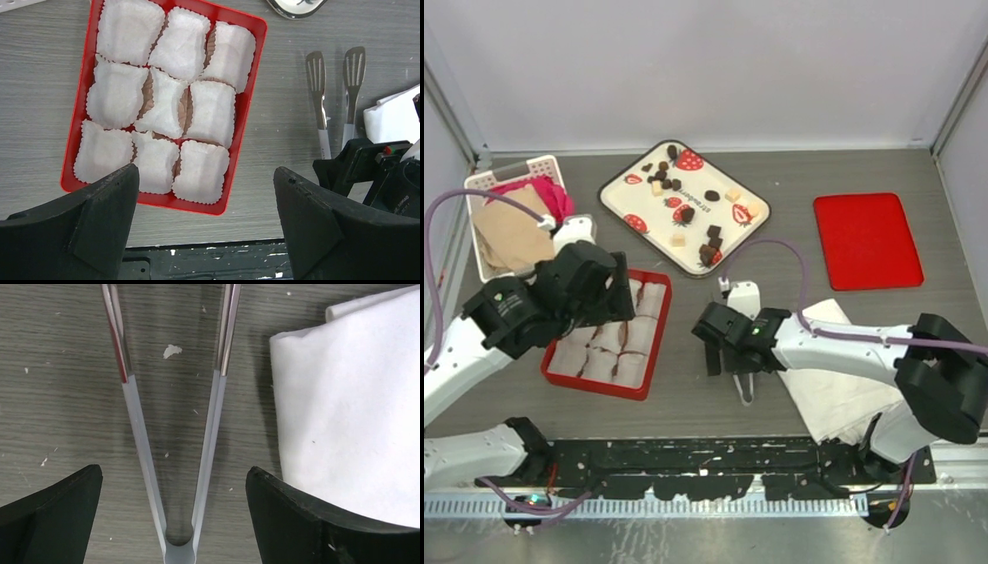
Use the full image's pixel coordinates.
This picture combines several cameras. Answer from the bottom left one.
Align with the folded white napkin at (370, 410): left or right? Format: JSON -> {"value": "right"}
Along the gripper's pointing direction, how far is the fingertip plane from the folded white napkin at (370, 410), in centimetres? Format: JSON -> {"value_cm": 2.2}
